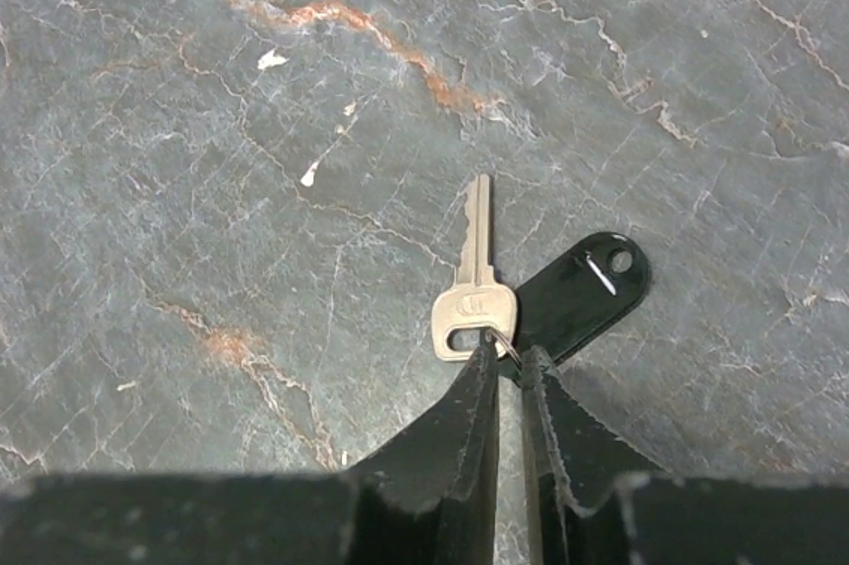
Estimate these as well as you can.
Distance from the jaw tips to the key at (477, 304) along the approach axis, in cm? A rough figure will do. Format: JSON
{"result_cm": 2}
